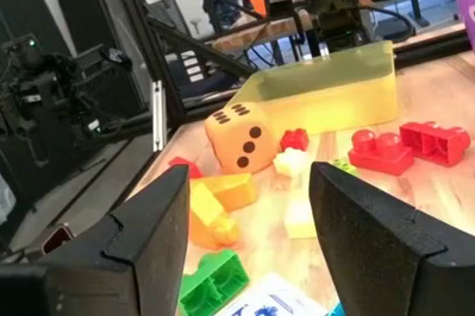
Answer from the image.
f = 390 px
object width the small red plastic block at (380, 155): 4.2 centimeters
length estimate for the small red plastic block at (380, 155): 6.2 centimeters
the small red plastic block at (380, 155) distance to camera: 41.8 centimeters
